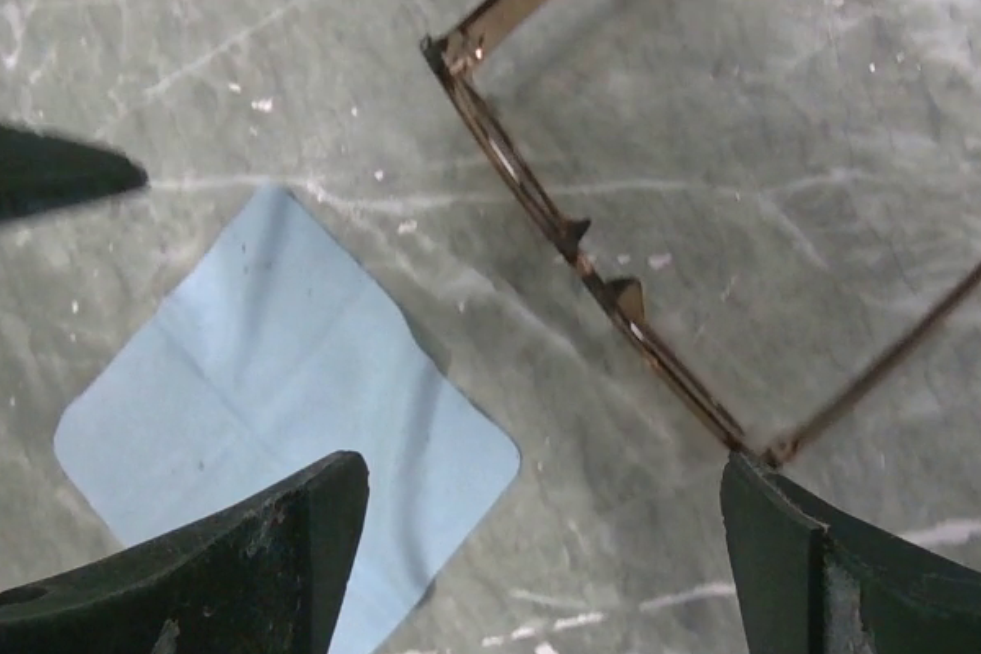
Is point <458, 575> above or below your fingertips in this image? Below
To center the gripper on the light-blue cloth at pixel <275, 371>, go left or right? Left
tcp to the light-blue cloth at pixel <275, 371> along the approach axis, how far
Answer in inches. 2.9in
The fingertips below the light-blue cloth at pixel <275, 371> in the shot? Yes
